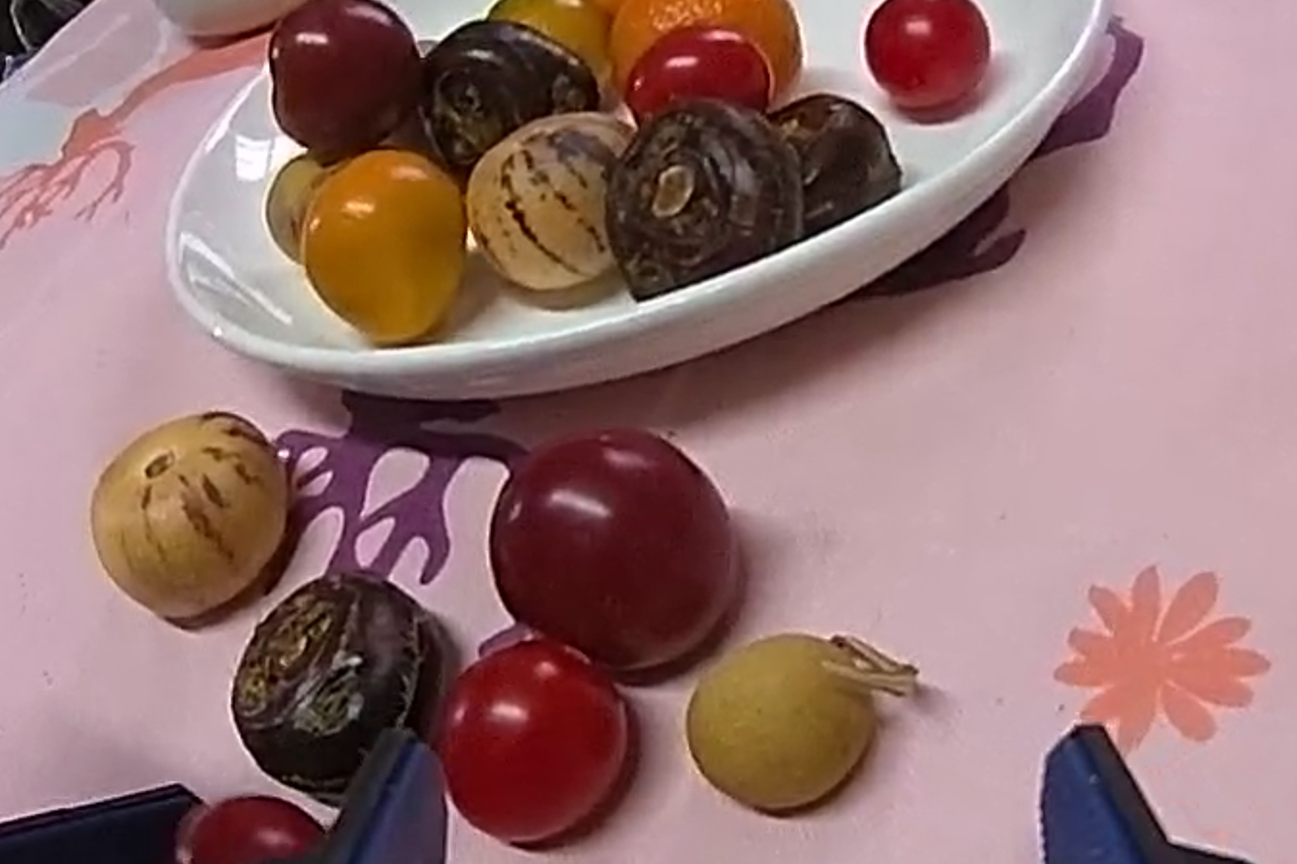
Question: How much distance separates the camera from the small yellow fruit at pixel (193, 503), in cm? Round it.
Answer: The depth of the small yellow fruit at pixel (193, 503) is 22 cm.

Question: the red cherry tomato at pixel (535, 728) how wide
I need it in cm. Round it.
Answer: The red cherry tomato at pixel (535, 728) is approximately 3 cm in width.

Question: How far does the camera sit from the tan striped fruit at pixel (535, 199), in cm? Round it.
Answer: The tan striped fruit at pixel (535, 199) has a depth from the camera of 24 cm.

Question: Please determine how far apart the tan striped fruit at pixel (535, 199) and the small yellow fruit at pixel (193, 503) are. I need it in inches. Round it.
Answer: Measured in 3D, the distance from the tan striped fruit at pixel (535, 199) to the small yellow fruit at pixel (193, 503) is 4 in.

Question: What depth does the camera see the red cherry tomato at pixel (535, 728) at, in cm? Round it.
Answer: In camera coordinates, the red cherry tomato at pixel (535, 728) has a depth of 17 cm.

